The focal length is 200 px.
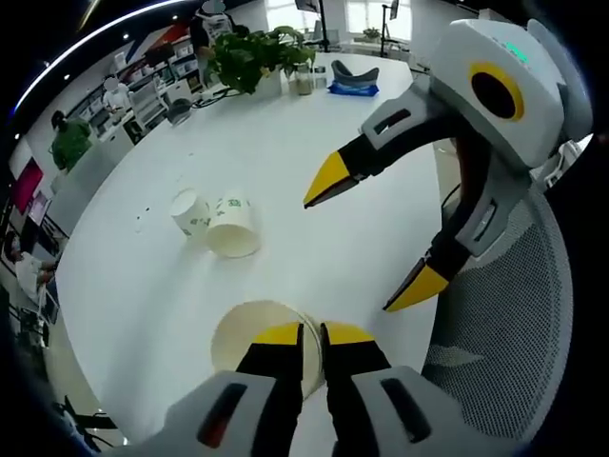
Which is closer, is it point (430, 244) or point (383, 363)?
point (383, 363)

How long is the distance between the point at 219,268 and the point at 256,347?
0.234 meters

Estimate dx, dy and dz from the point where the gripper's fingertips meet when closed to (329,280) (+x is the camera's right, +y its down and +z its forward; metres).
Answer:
(0.029, 0.017, 0.137)

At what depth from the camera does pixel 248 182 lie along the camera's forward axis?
14.85 inches

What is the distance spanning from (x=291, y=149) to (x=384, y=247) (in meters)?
0.287

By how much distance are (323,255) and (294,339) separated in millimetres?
195

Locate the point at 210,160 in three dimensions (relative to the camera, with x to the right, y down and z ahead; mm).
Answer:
(-246, -172, 441)

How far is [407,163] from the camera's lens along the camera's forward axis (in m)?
0.372

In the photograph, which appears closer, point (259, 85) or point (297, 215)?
point (297, 215)

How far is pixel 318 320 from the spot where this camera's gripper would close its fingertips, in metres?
0.128

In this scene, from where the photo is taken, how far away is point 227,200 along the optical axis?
0.276 meters

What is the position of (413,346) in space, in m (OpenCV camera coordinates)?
(0.132, 0.148, 0.201)

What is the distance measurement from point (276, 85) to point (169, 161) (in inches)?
18.21

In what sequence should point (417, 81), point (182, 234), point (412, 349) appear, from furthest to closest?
point (182, 234)
point (412, 349)
point (417, 81)

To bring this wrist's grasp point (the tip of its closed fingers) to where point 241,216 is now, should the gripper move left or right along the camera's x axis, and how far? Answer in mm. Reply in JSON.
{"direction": "left", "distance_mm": 87}

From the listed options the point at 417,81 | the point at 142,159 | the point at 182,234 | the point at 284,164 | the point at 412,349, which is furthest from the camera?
the point at 142,159

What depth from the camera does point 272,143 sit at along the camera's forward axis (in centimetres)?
44.6

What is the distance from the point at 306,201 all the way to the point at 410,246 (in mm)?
200

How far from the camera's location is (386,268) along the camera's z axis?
26.1cm

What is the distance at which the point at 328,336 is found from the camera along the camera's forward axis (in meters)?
0.087

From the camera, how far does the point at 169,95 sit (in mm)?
1875

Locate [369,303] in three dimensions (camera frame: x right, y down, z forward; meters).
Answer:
(0.077, 0.095, 0.240)

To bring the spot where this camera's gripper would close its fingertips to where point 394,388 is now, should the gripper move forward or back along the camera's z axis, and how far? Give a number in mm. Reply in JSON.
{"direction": "back", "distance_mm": 79}

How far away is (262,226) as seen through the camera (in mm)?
317

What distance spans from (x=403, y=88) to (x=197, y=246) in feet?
3.133

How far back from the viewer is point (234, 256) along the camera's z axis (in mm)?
291

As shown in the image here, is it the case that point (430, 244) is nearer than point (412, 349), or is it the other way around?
point (412, 349)
